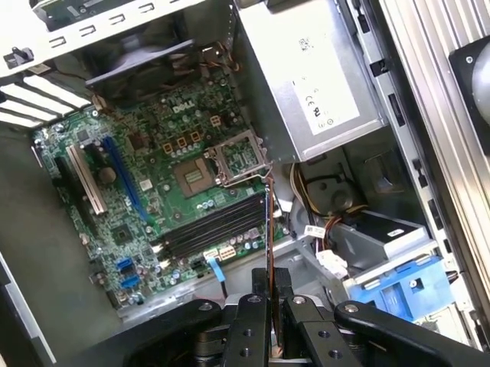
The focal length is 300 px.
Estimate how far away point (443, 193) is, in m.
0.24
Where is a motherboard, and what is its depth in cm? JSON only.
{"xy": [157, 179], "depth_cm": 37.5}
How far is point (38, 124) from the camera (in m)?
0.35
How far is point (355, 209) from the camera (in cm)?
36.8
